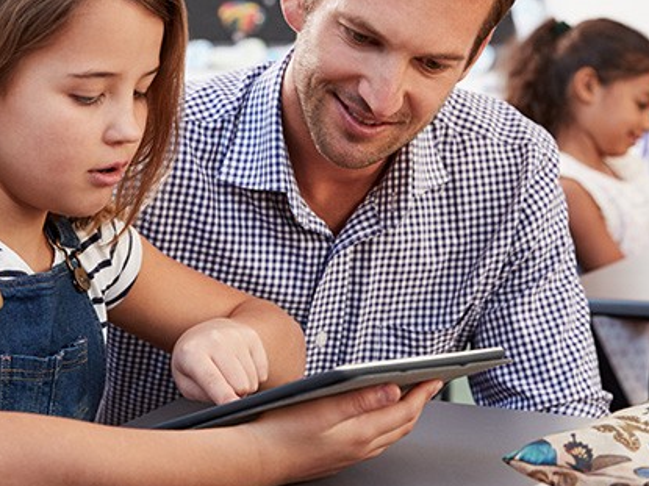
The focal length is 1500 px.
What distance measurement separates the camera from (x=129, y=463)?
0.96 metres

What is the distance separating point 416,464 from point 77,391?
1.14 ft

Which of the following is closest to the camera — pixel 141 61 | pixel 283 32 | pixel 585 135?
pixel 141 61

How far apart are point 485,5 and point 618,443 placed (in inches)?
27.1

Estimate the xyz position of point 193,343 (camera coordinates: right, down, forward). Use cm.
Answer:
(-11, 9, 128)

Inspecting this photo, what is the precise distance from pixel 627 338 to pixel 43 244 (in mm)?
1316

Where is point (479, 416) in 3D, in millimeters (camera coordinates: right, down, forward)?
(134, 150, 1305)

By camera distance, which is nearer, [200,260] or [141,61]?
[141,61]

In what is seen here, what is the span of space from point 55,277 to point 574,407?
68cm

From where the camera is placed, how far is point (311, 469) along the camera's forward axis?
1047mm

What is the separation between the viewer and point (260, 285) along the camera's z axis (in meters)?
1.65

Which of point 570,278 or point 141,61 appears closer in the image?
point 141,61

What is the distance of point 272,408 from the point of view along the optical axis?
103 cm

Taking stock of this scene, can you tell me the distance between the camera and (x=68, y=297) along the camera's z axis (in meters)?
1.31

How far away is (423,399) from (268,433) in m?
0.12

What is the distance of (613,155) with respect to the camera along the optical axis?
350cm

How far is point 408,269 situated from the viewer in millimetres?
1672

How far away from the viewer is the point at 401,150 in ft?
5.46

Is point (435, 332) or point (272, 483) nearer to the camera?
point (272, 483)

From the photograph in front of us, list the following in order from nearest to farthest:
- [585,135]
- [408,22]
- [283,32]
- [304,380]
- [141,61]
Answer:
[304,380], [141,61], [408,22], [585,135], [283,32]

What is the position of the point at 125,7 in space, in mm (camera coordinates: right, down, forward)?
(-167, -199, 1252)

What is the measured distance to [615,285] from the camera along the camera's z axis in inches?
98.4

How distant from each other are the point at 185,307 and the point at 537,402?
48cm
